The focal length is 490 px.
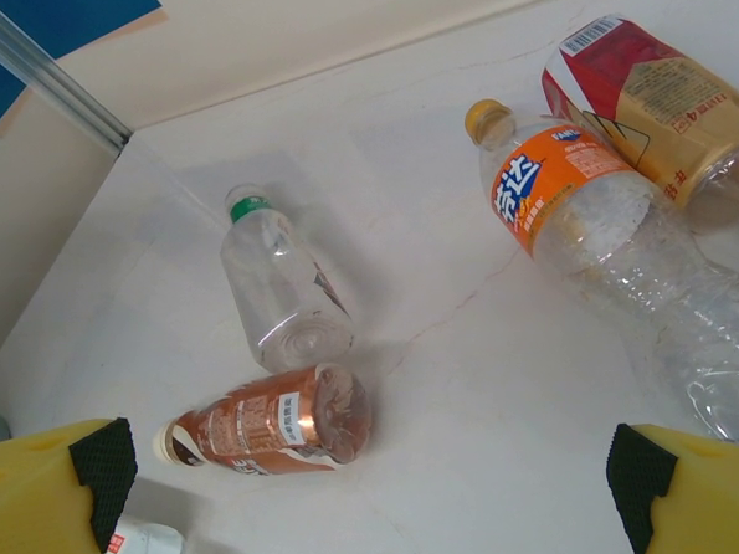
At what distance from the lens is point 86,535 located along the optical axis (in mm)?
81

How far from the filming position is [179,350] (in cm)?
43.1

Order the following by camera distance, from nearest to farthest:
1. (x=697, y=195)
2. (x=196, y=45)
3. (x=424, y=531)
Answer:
(x=697, y=195), (x=424, y=531), (x=196, y=45)

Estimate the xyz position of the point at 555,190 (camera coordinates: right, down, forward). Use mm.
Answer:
(95, -44, 248)

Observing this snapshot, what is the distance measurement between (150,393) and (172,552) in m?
0.146

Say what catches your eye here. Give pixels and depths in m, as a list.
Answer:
- orange-labelled bottle (615, 241): 0.224 m
- red-and-gold bottle (646, 98): 0.257 m
- brown bottle (267, 424): 0.265 m

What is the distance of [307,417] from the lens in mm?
254

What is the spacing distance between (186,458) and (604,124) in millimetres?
335

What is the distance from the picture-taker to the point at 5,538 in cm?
6.3

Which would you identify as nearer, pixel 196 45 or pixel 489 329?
pixel 489 329

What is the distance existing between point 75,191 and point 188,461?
60.8 cm

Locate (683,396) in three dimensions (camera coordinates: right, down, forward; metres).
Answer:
(0.122, 0.046, 0.189)

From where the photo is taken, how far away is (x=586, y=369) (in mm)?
263

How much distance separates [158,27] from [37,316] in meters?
0.392

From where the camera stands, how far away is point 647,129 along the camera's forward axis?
25.3cm

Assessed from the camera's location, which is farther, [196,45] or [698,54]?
[196,45]

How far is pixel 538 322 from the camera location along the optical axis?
0.290m

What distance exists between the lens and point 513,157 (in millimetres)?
275
